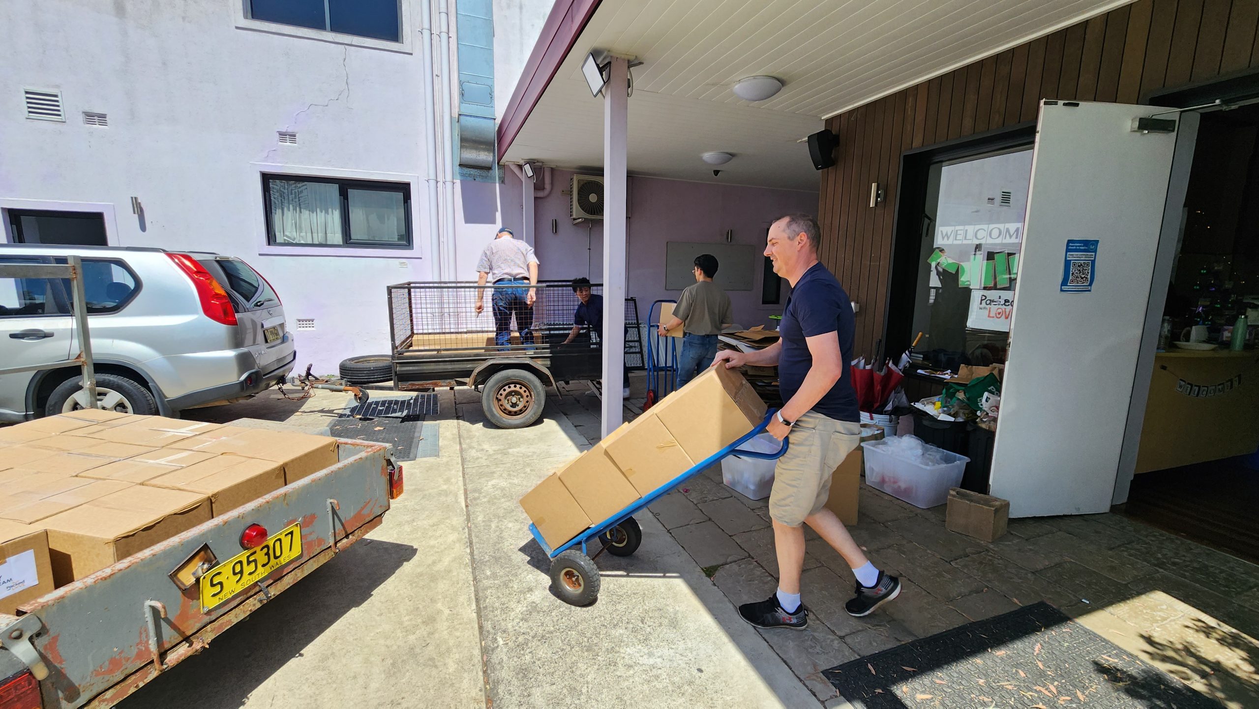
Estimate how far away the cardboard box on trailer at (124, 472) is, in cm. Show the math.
Opposite edges: (78, 474), (182, 466)
Physical span ~ 40.1 cm
Span in the image = sqrt((182 - 78)**2 + (474 - 466)**2) = 104 px
Focal length ~ 530 px
Depth = focal length * physical span / span in the image = 530 * 40.1 / 104 = 204.4 cm
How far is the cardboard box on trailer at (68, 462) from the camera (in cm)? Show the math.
Opposite edges: (19, 466), (116, 460)
Physical span ~ 38.6 cm
Span in the image = sqrt((116 - 19)**2 + (466 - 460)**2) = 97 px
Depth = focal length * physical span / span in the image = 530 * 38.6 / 97 = 210.9 cm
